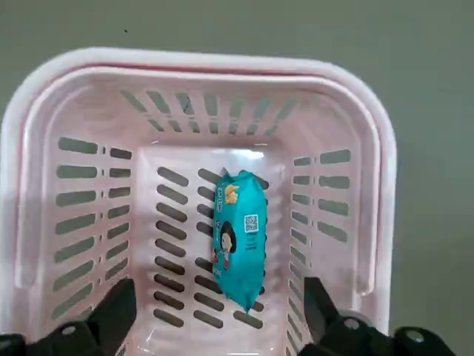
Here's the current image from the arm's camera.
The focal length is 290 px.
how much further does the gripper need to advance to be level with the teal snack
Give it in inches. Answer in a sentence.
Only counting the approach direction, the teal snack is forward of the fingertip plane by 3.5 in.
tell me up or down in the wrist image to point at the basket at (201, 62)
Answer in a sentence.
To face the basket head-on, the arm should shift in its camera frame up.
How far laterally do the gripper fingers have to travel to be aligned with the basket (inches)? Answer in a sentence.
The lateral shift required before the jaws line up with the basket is 0.4 in to the left.
